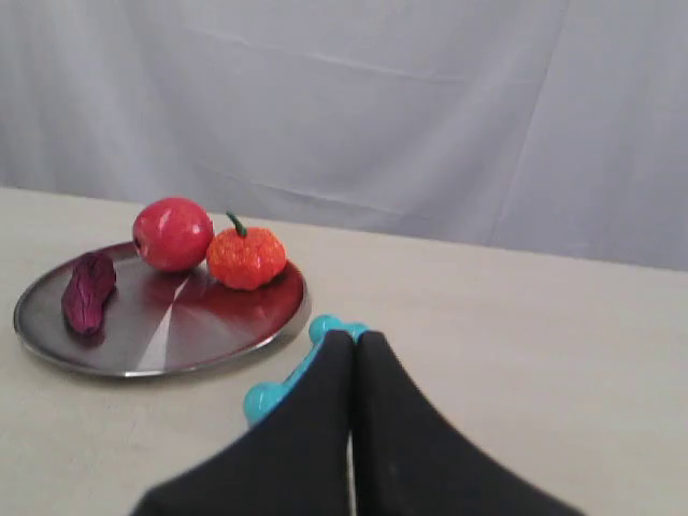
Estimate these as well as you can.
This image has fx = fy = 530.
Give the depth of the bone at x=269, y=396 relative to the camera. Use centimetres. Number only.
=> 37.0
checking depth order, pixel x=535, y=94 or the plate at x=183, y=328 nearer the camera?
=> plate at x=183, y=328
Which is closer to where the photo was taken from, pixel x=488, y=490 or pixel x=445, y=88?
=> pixel x=488, y=490
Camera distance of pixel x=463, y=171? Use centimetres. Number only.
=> 103.5
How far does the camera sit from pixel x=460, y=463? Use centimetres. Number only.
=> 6.8
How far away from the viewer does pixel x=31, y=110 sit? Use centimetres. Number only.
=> 109.2
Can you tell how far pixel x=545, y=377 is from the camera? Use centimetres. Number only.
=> 45.7
